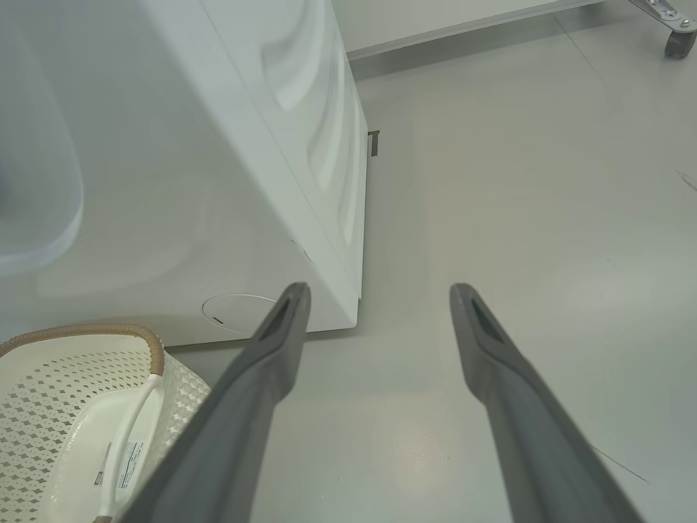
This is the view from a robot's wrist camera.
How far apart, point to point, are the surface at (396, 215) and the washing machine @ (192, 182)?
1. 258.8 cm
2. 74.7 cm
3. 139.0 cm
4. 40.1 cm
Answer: 4
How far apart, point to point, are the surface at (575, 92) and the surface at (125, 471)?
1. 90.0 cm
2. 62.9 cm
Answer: 1
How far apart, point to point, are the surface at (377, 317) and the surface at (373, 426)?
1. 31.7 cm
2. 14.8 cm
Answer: 2
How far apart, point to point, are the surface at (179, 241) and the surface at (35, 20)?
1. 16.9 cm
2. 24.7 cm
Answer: 1
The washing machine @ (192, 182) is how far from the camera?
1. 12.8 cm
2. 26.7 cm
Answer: 2
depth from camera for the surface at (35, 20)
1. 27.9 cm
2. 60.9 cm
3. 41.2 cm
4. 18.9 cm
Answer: 4
